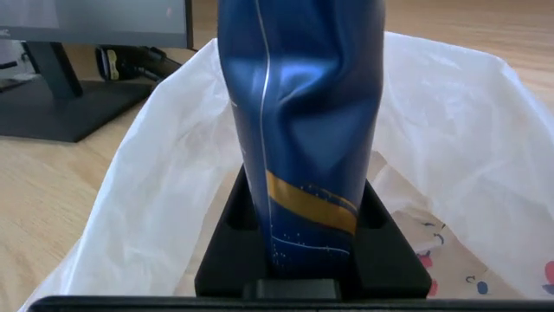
From the camera, how far is the surface at (x=188, y=98), in inches?
Answer:
6.2 inches.
Distance of the surface at (x=422, y=276) from the lens, in inches?
Answer:
2.6 inches.
Report the point-to-point distance between the surface at (x=415, y=278) and the surface at (x=73, y=160). Use inches.
Answer:
14.2 inches.
So how far away from us is the surface at (x=208, y=55) in this picture, in inches?
Answer:
6.5 inches.
